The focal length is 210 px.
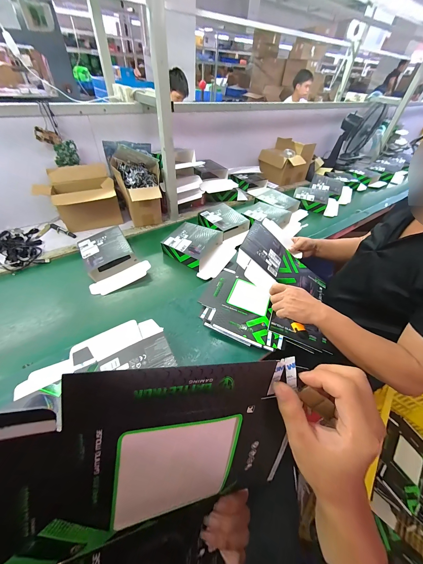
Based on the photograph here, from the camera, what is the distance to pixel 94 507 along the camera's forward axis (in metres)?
0.193

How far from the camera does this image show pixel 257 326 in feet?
2.042

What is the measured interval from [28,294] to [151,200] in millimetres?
549

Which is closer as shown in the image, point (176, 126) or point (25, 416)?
point (25, 416)

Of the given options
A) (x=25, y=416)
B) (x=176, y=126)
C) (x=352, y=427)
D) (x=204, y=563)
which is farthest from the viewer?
(x=176, y=126)

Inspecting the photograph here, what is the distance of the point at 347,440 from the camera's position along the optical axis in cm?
18.4

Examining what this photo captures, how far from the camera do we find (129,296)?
70.8 centimetres

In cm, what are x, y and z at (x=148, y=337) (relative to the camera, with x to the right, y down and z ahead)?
(-15.2, 13.5, 51.6)

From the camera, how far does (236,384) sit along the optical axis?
206mm

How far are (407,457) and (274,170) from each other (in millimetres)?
1629

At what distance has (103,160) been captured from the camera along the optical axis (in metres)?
0.975

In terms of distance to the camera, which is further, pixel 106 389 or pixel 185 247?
pixel 185 247

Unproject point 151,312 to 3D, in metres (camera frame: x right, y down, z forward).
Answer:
(-0.185, 0.095, 0.657)

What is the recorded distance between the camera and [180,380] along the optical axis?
0.182 metres

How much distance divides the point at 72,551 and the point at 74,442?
12.8 cm

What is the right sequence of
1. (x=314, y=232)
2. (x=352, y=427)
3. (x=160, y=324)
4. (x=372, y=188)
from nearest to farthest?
(x=352, y=427)
(x=160, y=324)
(x=314, y=232)
(x=372, y=188)

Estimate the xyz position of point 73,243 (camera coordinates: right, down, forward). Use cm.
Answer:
(-57.4, -15.8, 88.4)

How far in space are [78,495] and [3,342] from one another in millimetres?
582

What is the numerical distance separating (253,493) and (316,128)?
2.629m

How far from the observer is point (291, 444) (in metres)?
0.211

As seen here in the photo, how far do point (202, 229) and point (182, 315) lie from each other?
368mm

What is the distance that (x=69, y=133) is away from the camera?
33.58 inches

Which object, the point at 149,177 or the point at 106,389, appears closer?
the point at 106,389
